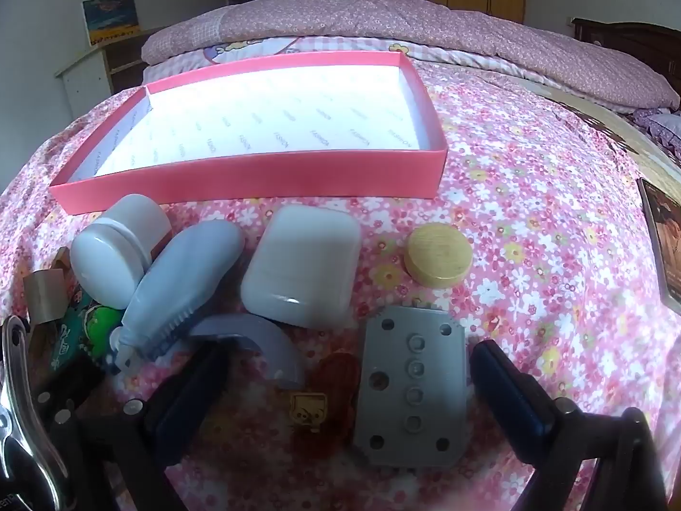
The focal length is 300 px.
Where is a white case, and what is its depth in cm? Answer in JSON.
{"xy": [303, 268], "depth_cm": 10.8}
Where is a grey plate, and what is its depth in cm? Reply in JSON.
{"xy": [413, 388], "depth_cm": 9.5}
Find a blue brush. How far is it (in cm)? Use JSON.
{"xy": [183, 283], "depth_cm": 9.8}
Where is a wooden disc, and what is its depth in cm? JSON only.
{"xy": [439, 256], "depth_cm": 12.4}
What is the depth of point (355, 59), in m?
0.230
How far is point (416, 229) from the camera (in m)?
0.131
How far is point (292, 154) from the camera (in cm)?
12.9
